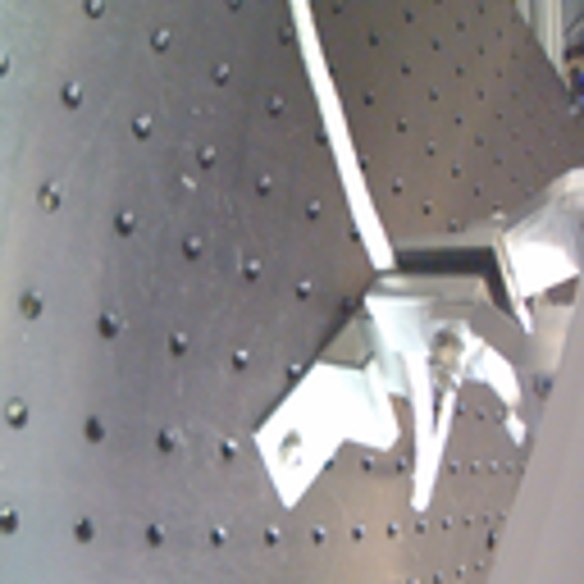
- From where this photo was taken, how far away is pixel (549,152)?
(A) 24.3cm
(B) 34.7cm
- B
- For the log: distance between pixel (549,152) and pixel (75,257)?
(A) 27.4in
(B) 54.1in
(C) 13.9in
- C
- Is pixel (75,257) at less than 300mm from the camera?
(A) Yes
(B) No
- A
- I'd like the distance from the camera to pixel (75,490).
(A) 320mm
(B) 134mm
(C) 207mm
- B
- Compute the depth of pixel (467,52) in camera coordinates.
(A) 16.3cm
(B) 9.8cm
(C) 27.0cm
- C
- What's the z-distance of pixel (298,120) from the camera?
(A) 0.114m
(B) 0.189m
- B
